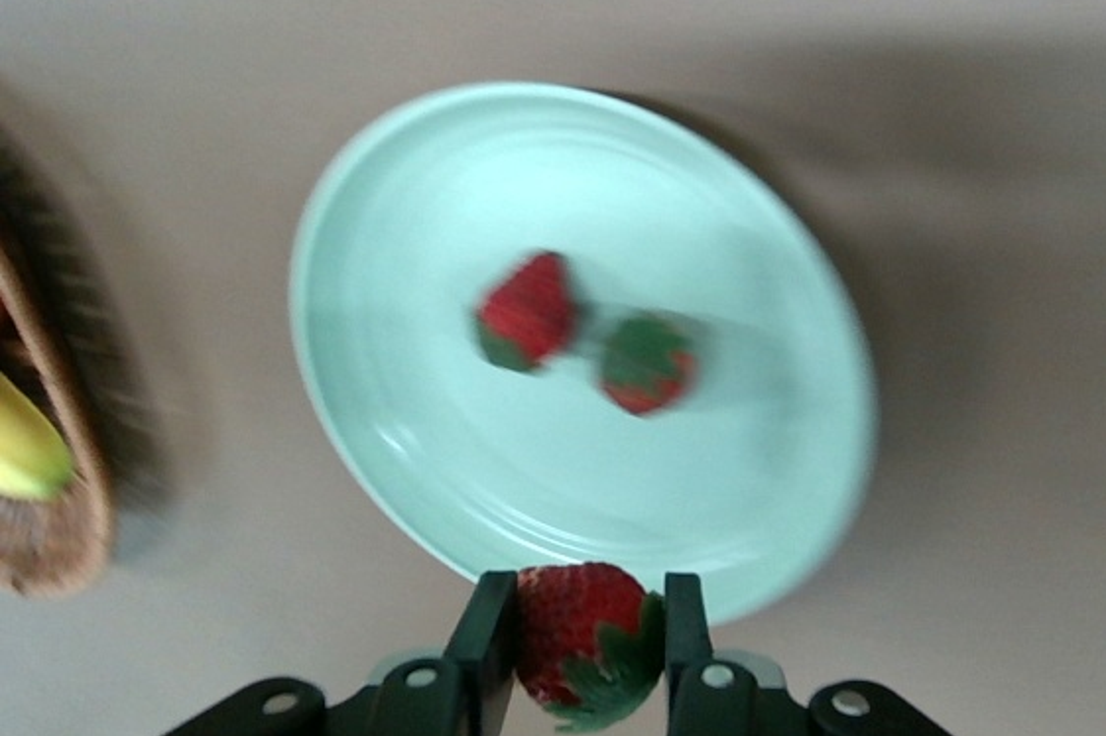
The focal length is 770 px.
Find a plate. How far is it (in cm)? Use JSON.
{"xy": [500, 467], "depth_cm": 29.4}
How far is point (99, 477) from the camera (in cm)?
34.1
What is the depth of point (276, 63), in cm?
25.7
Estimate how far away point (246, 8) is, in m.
0.251
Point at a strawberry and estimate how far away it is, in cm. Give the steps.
Pixel: (593, 628)
Edge pixels: (590, 563), (590, 731)
Apparent size = 731 − 563 = 168 px
Real size ≈ 3.1 cm
Depth = focal length × real size / apparent size = 770 × 3.1 / 168 = 14.2 cm
